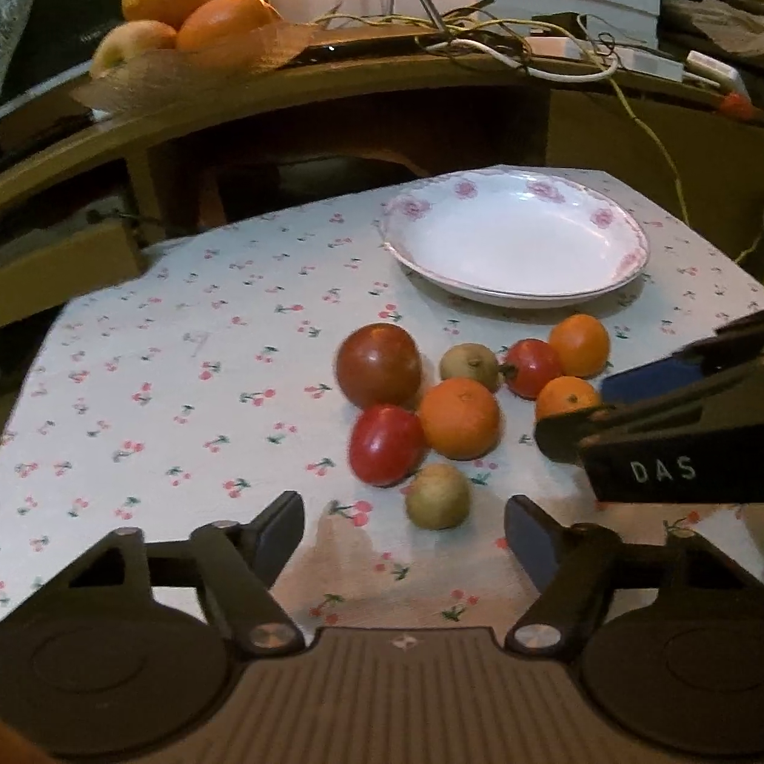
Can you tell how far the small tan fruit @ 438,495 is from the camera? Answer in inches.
6.5
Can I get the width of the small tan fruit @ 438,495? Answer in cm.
2.6
